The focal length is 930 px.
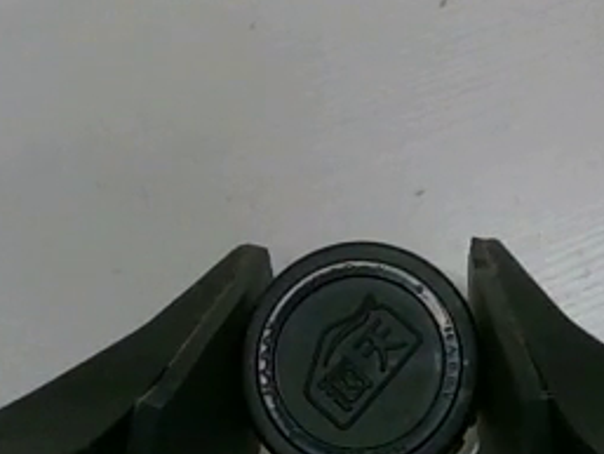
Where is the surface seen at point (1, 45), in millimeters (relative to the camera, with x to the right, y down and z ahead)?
(-135, -83, 428)

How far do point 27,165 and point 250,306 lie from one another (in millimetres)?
309

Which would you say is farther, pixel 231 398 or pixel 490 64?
pixel 490 64

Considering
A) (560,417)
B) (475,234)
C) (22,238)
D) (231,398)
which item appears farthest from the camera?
(22,238)

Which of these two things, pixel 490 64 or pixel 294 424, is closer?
pixel 294 424

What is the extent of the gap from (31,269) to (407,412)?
31.0cm

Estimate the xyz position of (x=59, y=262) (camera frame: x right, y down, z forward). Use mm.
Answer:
(-98, 14, 395)

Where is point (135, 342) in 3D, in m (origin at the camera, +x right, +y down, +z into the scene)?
(-0.018, 0.012, 0.106)

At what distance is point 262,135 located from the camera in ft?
1.31

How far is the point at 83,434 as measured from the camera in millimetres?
80

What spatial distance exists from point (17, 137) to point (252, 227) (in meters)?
0.11

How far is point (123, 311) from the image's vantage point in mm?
386

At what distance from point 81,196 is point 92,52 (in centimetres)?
6.7

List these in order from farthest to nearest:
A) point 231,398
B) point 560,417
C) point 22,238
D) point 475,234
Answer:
point 22,238, point 475,234, point 231,398, point 560,417

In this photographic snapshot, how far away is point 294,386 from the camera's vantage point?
115 millimetres

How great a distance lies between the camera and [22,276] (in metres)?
0.40

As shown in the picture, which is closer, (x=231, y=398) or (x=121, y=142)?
(x=231, y=398)

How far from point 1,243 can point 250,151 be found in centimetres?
11.0

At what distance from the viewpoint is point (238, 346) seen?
0.12m

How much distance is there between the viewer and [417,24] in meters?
0.40

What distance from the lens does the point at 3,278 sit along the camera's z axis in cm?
39.7

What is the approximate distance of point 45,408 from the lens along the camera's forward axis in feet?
0.29

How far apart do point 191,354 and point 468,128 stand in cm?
30.3
